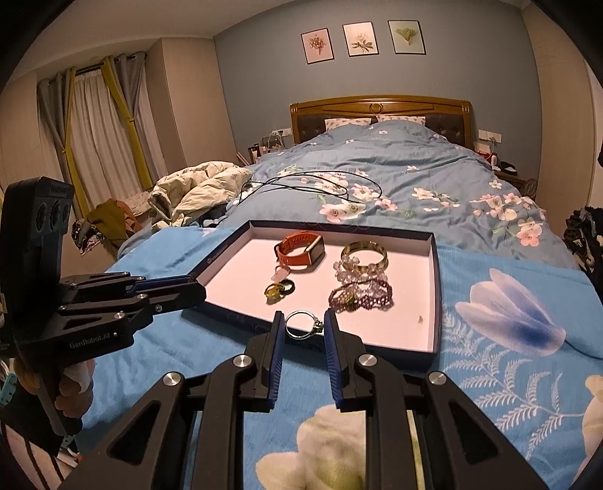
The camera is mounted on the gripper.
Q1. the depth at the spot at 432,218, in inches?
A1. approx. 22.9 in

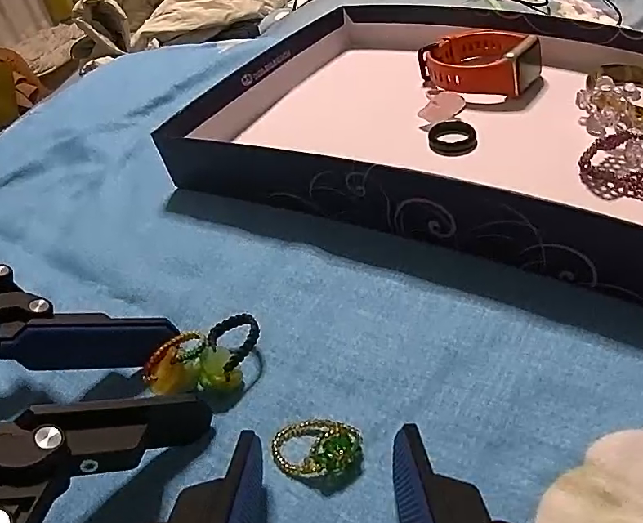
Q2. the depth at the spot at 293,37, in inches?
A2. approx. 11.7 in

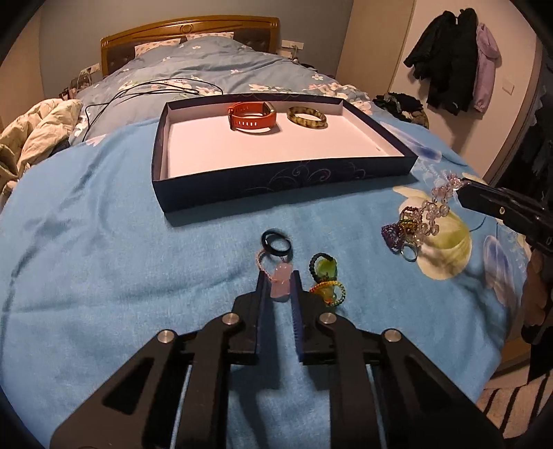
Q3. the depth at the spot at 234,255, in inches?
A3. approx. 5.5 in

